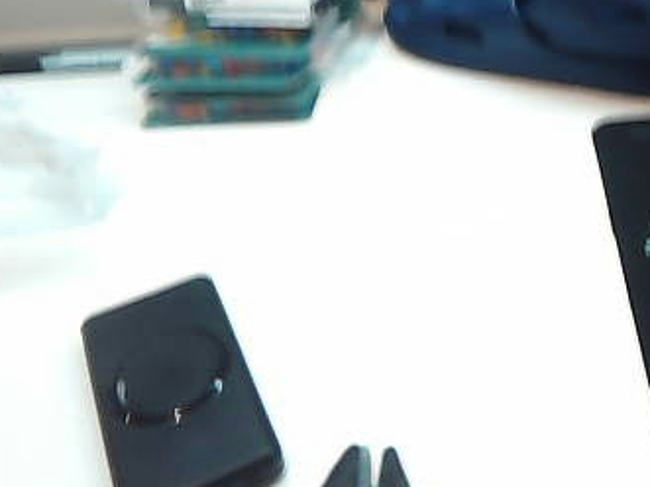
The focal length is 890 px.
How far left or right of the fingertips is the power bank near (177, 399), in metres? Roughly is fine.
Left by 0.12 m
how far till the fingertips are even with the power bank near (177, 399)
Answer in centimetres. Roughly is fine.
22 cm
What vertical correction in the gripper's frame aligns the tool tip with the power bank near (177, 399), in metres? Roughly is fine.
Down by 0.25 m
